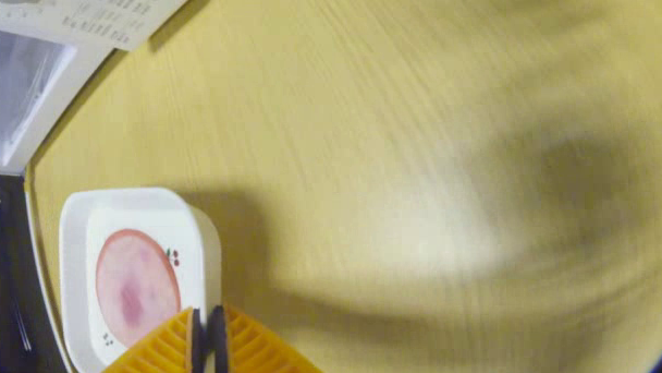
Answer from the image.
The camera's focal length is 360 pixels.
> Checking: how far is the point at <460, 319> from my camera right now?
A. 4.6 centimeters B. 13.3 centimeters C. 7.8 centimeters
B
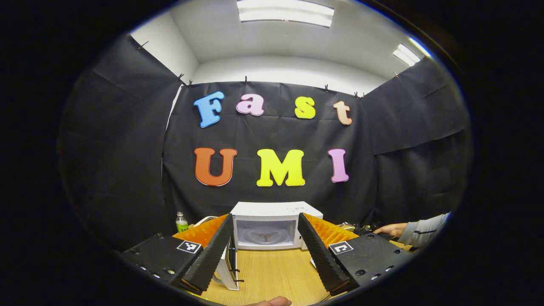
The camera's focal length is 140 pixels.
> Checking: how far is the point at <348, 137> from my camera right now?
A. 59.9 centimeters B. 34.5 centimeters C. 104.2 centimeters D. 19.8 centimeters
C
